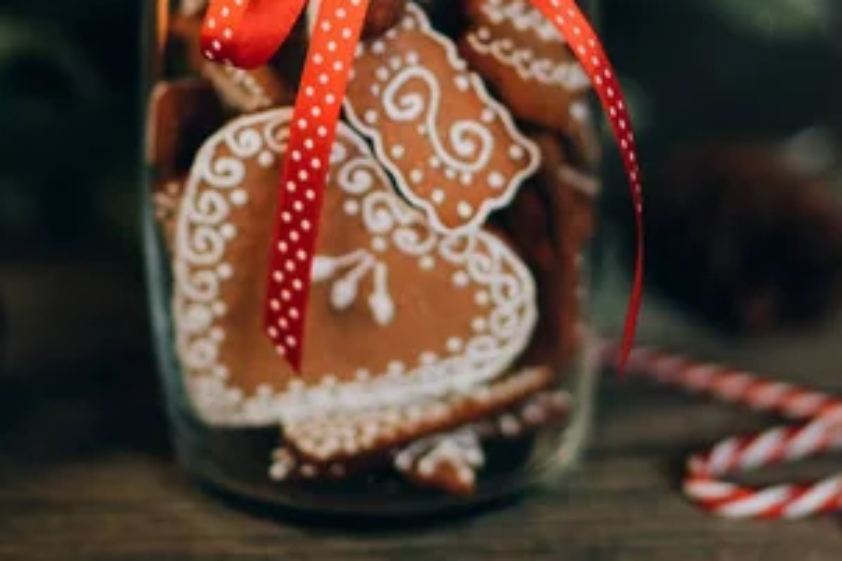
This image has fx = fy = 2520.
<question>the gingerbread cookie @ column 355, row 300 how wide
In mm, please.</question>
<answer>82</answer>
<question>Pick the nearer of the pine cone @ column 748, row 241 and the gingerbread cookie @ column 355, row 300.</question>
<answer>gingerbread cookie</answer>
